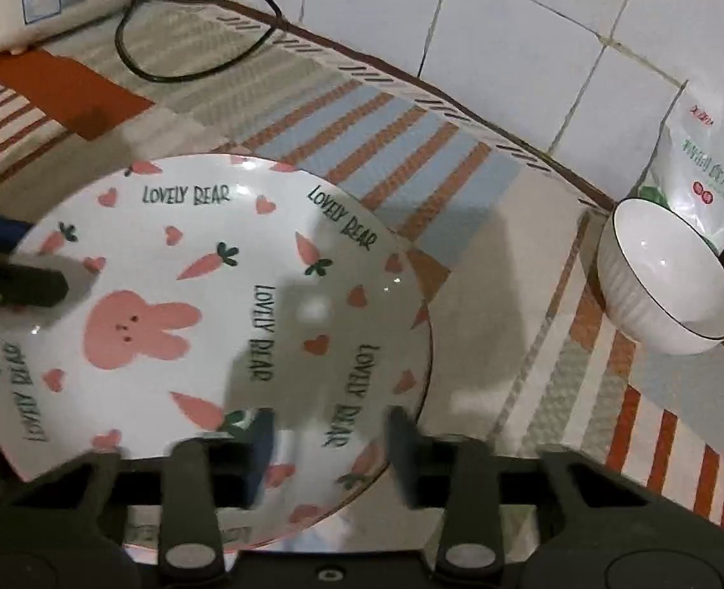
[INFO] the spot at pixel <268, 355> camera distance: 20.2 centimeters.
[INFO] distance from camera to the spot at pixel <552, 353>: 27.4 centimeters.
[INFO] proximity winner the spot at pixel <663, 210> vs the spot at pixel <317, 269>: The spot at pixel <317, 269>.
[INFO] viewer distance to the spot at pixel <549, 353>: 27.4 centimeters.
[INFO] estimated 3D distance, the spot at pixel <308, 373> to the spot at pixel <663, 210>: 29.2 centimeters.
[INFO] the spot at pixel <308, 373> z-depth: 19.3 centimeters.
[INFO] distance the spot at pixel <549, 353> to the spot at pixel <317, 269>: 15.5 centimeters.
